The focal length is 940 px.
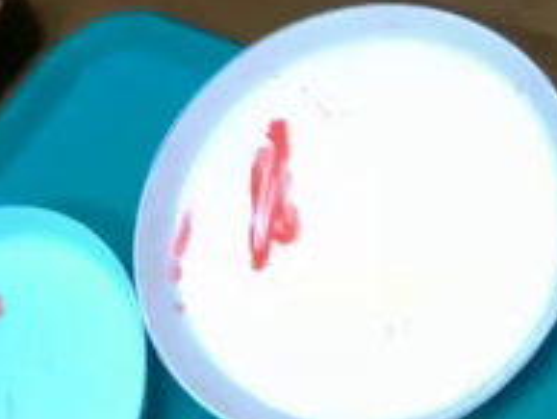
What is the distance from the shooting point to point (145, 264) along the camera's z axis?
398 mm

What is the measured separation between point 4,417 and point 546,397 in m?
0.224

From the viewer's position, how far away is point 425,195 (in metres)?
0.380

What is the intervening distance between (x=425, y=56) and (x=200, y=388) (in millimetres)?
164

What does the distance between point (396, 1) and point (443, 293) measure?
164 mm

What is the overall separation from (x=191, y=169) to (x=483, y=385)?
0.160 m

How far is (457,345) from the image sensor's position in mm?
347

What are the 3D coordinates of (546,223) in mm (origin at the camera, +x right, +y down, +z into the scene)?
(98, 5, 346)

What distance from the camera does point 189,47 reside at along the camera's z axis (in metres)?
0.467

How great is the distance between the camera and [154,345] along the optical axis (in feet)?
1.314

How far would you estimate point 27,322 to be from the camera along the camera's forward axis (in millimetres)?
427

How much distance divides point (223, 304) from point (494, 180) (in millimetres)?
121

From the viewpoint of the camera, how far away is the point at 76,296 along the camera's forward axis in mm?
424

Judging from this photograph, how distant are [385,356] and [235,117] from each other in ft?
0.423

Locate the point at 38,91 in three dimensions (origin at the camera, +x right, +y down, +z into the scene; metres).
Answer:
(-0.126, -0.062, 0.487)

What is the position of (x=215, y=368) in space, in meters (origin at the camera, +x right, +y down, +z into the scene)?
(-0.025, 0.062, 0.376)

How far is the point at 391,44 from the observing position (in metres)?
0.401

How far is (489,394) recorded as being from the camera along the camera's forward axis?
32.0 centimetres
